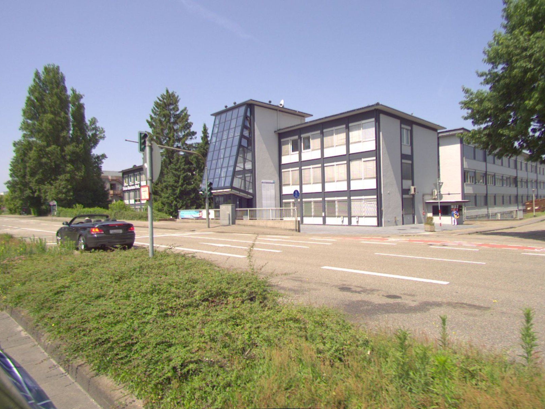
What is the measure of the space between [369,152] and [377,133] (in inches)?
71.6

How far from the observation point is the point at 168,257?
11.2 metres

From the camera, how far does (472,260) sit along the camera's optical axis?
32.1 ft

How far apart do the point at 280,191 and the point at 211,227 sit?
1476 cm

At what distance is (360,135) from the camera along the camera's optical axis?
32.4m

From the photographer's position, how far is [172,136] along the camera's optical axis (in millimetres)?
46071

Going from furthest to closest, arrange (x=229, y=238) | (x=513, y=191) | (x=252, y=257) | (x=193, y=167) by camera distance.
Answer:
1. (x=513, y=191)
2. (x=193, y=167)
3. (x=229, y=238)
4. (x=252, y=257)

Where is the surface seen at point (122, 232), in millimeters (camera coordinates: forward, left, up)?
(12517, 5410, -984)

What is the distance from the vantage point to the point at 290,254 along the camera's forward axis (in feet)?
37.4

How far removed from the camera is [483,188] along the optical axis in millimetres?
51535

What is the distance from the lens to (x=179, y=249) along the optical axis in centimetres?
1324

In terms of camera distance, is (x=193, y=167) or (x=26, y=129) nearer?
(x=193, y=167)

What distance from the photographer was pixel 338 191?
1353 inches

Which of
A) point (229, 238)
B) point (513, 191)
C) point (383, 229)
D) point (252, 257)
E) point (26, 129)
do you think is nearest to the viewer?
point (252, 257)

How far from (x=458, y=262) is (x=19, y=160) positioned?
8570 cm

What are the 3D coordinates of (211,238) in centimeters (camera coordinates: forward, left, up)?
(1829, 326, -178)

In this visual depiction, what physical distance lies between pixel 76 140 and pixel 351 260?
269ft

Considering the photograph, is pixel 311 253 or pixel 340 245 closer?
pixel 311 253

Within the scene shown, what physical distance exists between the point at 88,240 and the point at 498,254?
536 inches

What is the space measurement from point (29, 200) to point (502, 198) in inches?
3746

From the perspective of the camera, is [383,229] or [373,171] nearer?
[383,229]

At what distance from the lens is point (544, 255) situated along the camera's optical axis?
10.6 metres

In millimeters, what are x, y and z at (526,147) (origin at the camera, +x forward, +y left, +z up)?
(21427, -16489, 3614)
